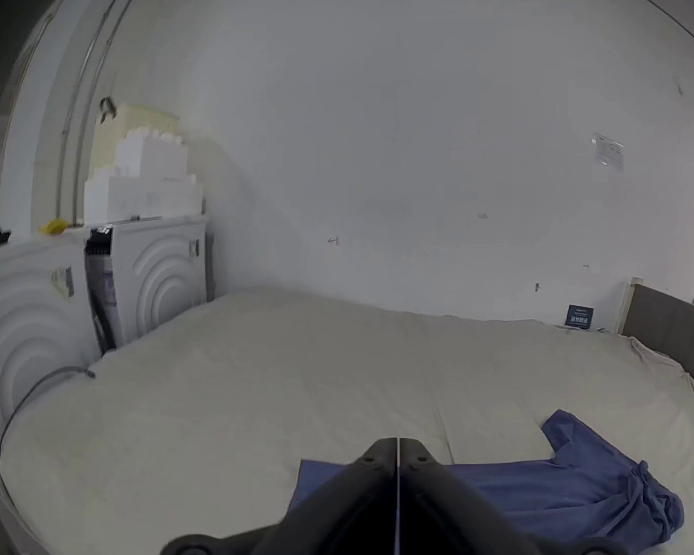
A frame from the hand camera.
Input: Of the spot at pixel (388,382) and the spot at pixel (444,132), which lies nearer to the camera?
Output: the spot at pixel (388,382)
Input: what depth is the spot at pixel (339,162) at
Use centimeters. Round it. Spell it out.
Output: one hundred twenty-four centimetres
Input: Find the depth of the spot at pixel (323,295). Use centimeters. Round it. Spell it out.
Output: one hundred thirty-six centimetres
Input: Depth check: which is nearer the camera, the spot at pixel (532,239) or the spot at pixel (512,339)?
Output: the spot at pixel (512,339)
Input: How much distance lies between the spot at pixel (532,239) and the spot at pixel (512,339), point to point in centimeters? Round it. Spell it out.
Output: fifty-three centimetres
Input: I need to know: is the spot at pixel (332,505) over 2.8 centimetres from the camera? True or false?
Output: true
